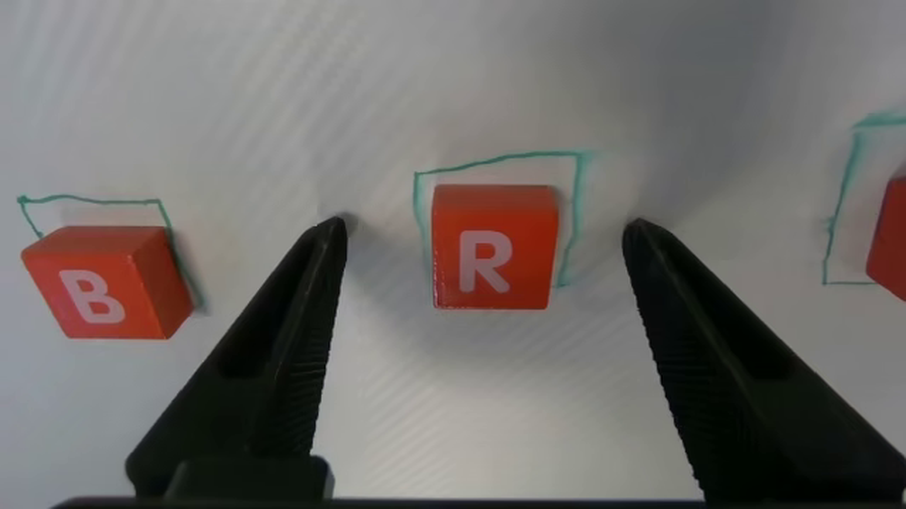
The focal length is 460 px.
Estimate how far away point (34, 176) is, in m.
0.120
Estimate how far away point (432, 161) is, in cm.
11.4
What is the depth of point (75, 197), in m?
0.122
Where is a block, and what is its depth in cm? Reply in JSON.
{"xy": [102, 267], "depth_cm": 11.6}
